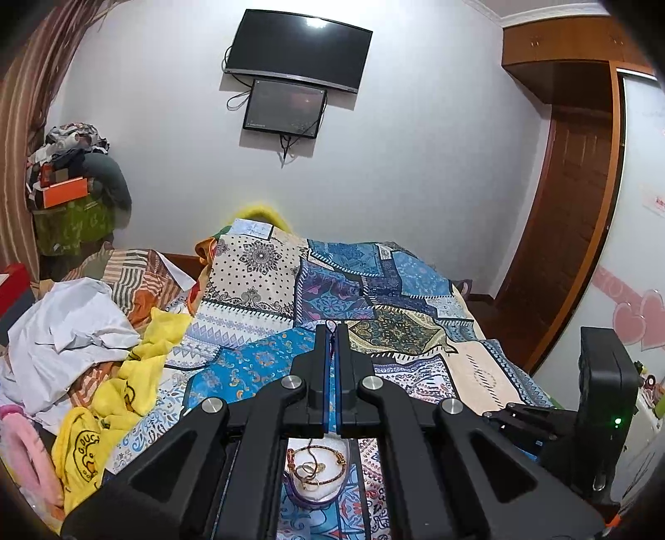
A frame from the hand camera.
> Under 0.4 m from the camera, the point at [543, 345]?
Nope.
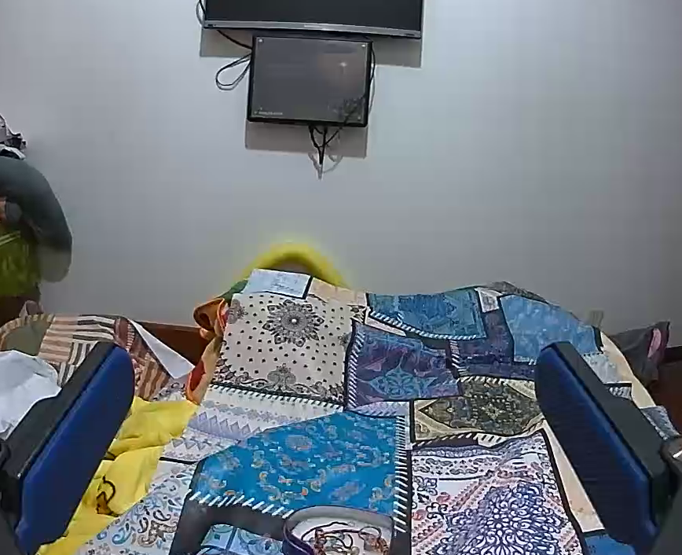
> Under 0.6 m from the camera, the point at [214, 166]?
Nope.
